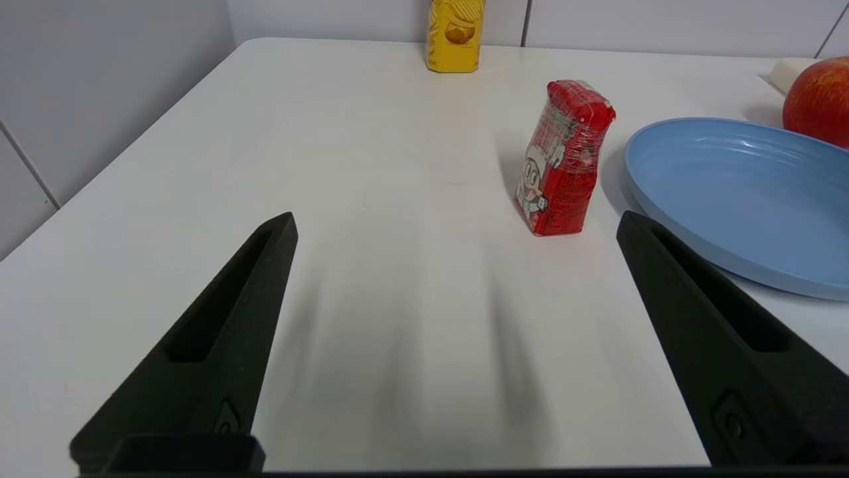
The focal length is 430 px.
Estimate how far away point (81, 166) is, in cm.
32.3
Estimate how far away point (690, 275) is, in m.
0.10
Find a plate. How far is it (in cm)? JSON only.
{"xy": [741, 183], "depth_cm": 33.6}
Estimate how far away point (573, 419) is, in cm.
19.0
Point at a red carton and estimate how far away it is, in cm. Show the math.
Pixel: (555, 186)
Edges: (540, 235), (585, 83)
Span in the image = √((585 - 540)² + (235 - 83)²) = 159 px
Real span ≈ 9.5 cm
Distance = focal length × real span / span in the image = 430 × 9.5 / 159 = 25.7 cm
